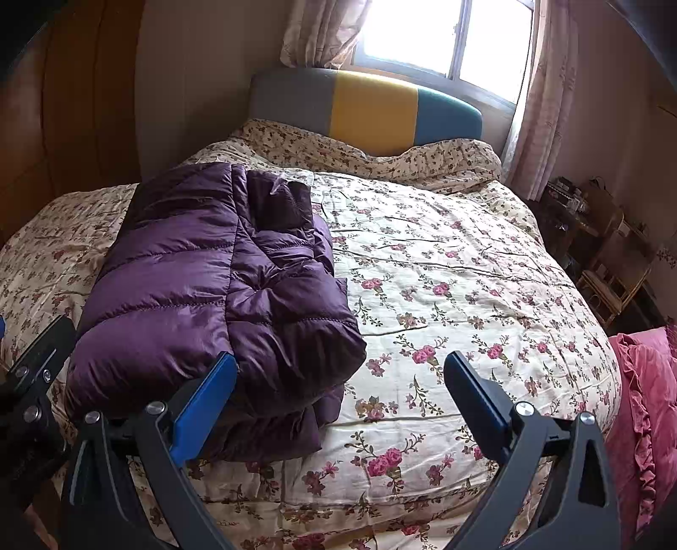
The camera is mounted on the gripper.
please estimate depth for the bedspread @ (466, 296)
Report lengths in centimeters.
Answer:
34.5 cm
